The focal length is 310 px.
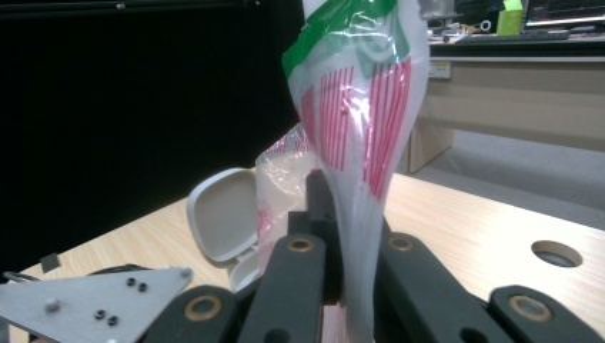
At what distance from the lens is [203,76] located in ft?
3.308

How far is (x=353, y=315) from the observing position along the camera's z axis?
0.072m

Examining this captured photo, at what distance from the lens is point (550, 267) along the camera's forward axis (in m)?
0.365

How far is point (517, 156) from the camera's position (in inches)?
82.60

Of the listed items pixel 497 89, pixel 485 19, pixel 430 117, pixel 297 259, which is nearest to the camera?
pixel 297 259

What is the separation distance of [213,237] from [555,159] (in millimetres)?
2450

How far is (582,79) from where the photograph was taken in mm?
1248

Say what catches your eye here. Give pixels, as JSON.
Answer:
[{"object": "plastic bag", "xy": [364, 107]}]

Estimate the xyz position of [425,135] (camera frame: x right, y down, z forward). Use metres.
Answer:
(0.794, -0.235, 1.989)

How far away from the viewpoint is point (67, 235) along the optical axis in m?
0.810

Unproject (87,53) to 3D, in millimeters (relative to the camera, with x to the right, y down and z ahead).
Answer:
(-551, -303, 791)

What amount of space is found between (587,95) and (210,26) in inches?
58.65

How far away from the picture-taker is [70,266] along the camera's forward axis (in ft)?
1.508

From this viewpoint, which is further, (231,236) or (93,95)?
(93,95)

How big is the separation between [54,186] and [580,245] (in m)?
1.048

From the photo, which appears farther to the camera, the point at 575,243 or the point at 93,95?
the point at 93,95

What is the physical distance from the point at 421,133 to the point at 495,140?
0.832 metres

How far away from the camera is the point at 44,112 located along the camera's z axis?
73.8 cm
